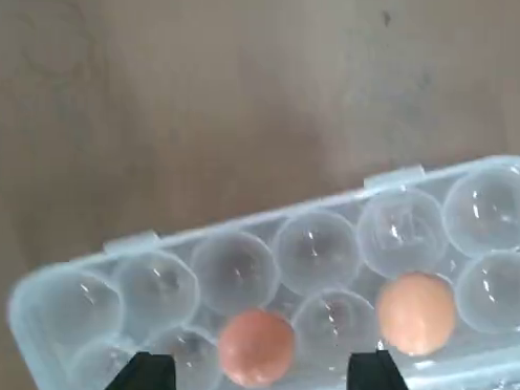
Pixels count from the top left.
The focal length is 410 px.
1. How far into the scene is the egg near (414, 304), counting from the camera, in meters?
0.212 meters
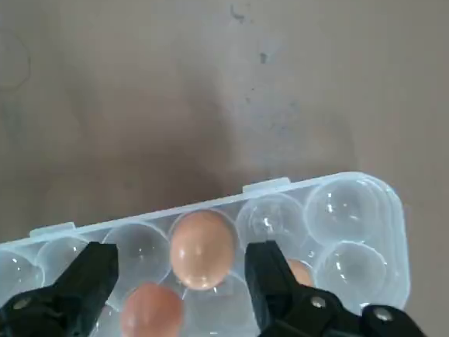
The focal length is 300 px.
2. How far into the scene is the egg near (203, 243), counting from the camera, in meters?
0.186 meters
